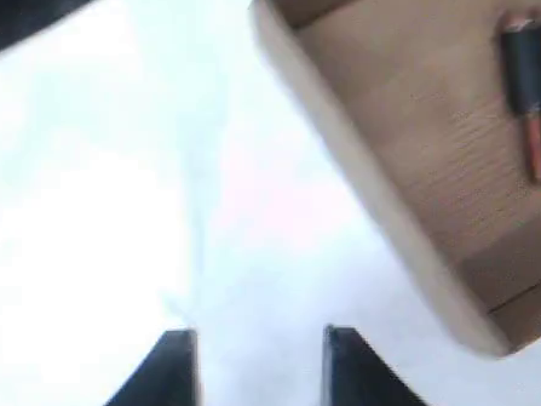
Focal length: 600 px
**Question:** Where along the depth axis is point (x=84, y=176), counting from the camera?
**Answer:** 258 mm

**Question:** Where along the depth axis is point (x=501, y=247), counting from the camera?
**Answer:** 257 mm

**Question:** Where along the depth axis is point (x=539, y=176), counting from the camera?
**Answer:** 256 mm

**Question:** Where along the depth axis is point (x=356, y=278), counting from the camera?
**Answer:** 255 mm

**Question:** Where along the depth axis is point (x=81, y=394), counting from the camera?
**Answer:** 250 mm

**Question:** Where along the depth axis is point (x=381, y=270), counting from the camera?
**Answer:** 256 mm

**Question:** I'd like the distance from the camera to point (x=421, y=129).
**Answer:** 262 mm

